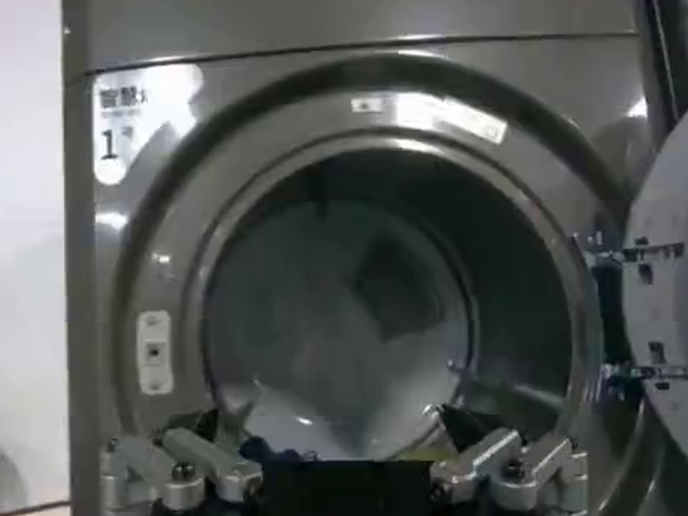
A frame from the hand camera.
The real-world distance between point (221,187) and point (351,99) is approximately 1.9 inches.
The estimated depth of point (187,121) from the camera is 5.5 inches.
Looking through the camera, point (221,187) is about 5.7 inches away.
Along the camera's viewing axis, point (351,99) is 6.0 inches out.
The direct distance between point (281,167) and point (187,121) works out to 1.2 inches.
